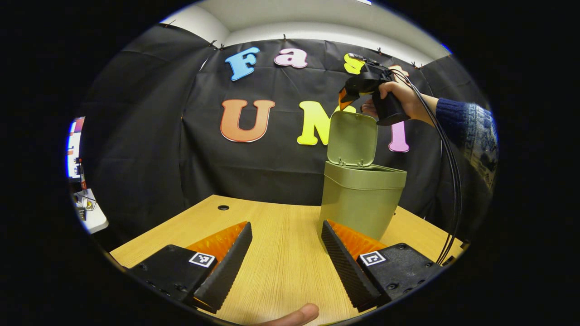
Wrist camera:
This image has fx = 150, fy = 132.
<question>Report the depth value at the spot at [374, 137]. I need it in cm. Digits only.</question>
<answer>40.6</answer>
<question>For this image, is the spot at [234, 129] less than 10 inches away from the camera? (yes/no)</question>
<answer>No</answer>
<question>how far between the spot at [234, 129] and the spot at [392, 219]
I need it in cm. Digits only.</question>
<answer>91.2</answer>
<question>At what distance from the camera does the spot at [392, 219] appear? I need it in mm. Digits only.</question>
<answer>474</answer>
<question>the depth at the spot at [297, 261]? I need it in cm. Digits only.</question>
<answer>27.7</answer>
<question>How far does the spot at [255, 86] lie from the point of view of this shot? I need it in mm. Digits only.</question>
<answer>694</answer>
